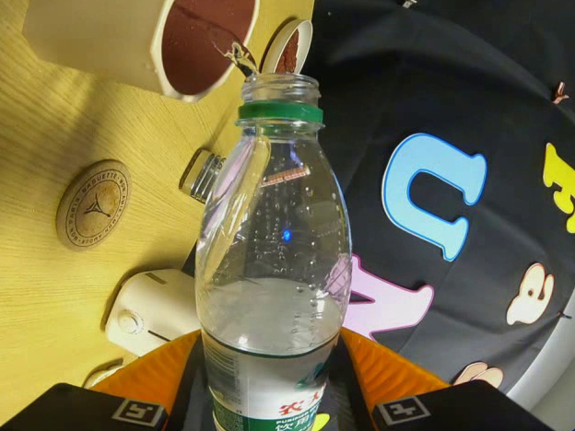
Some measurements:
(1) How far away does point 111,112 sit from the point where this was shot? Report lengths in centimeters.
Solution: Around 18.9 centimeters.
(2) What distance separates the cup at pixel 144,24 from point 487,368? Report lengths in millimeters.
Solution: Around 1149 millimeters.
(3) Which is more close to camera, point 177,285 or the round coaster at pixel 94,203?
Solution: The round coaster at pixel 94,203.
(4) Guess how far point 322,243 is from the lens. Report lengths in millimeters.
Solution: Around 97 millimeters.
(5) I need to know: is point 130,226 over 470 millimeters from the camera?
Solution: No.
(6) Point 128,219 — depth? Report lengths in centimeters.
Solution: Around 28.5 centimeters.
